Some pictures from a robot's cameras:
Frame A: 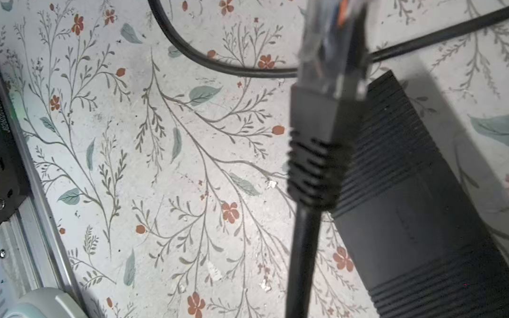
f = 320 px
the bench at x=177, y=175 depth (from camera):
26.5 cm
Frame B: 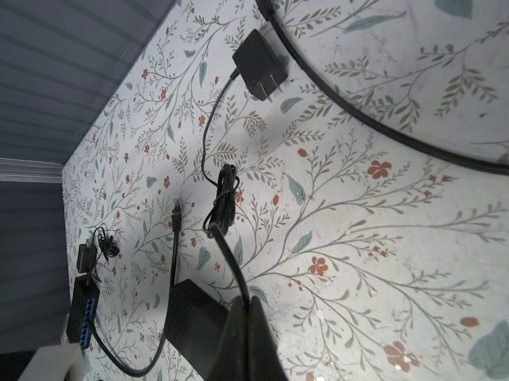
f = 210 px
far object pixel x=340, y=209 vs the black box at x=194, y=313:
the black box at x=194, y=313
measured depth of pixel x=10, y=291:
53.3 cm
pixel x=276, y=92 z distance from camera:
21.8 cm
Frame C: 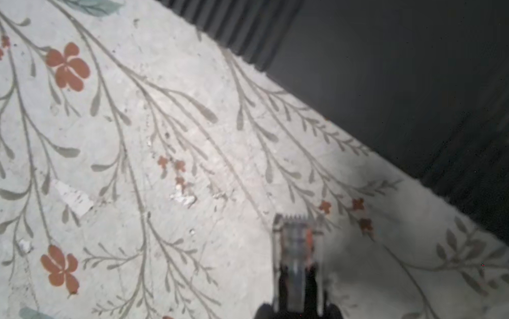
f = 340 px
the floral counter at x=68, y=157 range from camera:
13.1 cm
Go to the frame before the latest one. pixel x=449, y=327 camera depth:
14.4 cm
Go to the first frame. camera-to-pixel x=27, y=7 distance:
39.1 cm
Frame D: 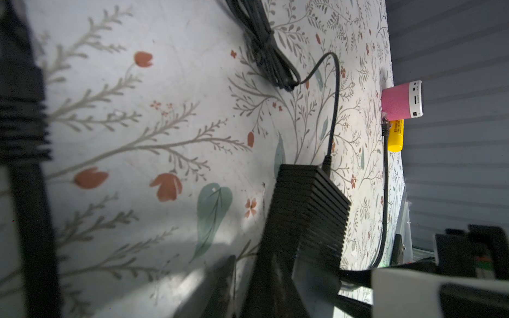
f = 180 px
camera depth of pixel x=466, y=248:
10.3 cm
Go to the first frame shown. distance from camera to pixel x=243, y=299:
22.9 cm
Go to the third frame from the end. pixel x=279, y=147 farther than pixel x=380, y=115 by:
4.9 cm
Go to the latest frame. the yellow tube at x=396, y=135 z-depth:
37.6 cm
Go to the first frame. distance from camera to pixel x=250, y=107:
23.3 cm
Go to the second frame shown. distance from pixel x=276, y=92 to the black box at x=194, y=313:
24.4 cm
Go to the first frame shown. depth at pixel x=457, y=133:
16.3 cm
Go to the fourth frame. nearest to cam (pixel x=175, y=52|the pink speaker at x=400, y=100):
pixel x=175, y=52
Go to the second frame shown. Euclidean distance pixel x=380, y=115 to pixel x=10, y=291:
86.4 cm
